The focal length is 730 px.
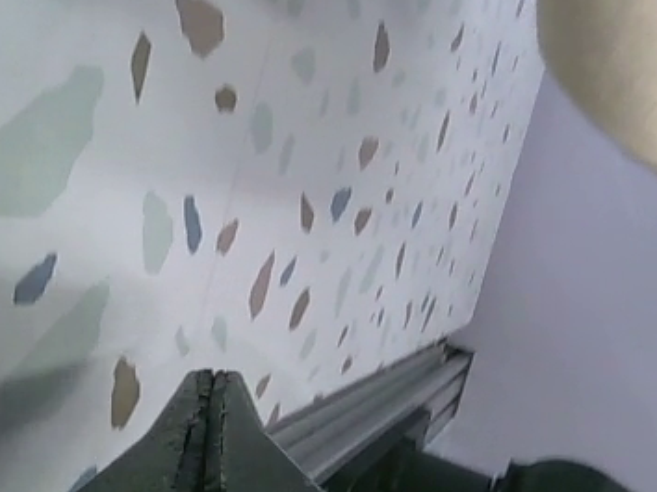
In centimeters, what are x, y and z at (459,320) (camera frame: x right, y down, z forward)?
(11.0, 6.4, 63.3)

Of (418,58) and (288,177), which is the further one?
(418,58)

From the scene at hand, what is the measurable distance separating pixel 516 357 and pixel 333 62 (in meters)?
0.552

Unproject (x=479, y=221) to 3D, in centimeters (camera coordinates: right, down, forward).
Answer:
(11.6, -1.8, 57.7)

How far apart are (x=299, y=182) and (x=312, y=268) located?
4.2cm

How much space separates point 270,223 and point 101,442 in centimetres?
8.3

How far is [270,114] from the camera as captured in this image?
0.648 ft

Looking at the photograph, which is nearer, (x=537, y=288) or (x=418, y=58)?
(x=418, y=58)

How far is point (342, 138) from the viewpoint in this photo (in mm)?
253

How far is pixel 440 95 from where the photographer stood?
35.9cm

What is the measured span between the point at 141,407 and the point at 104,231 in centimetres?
5.3

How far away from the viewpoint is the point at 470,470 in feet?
1.445

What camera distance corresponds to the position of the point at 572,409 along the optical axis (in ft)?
2.321

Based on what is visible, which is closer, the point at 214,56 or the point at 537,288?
the point at 214,56

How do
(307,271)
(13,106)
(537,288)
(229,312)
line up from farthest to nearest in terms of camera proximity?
1. (537,288)
2. (307,271)
3. (229,312)
4. (13,106)

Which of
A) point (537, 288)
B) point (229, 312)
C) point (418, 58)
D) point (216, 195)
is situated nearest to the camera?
point (216, 195)

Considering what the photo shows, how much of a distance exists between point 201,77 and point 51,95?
4.7 cm

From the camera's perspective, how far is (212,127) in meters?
0.171

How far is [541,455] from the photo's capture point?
71.7cm

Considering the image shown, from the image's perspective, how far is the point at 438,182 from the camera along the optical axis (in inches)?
16.01

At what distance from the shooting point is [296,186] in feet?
0.745

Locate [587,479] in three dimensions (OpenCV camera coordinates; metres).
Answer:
(0.143, 0.131, 0.413)

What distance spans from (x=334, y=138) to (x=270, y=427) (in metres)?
0.107
